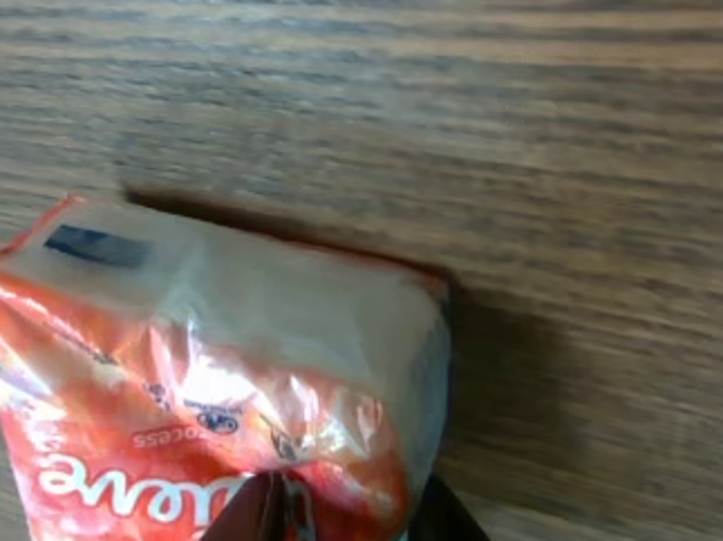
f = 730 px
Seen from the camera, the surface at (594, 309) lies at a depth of 0.08 m.
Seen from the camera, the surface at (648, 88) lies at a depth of 0.07 m.
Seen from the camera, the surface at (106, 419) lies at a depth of 0.08 m.
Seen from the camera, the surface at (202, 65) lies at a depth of 0.09 m.
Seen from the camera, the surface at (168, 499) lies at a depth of 0.08 m.
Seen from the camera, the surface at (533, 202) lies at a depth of 0.08 m.
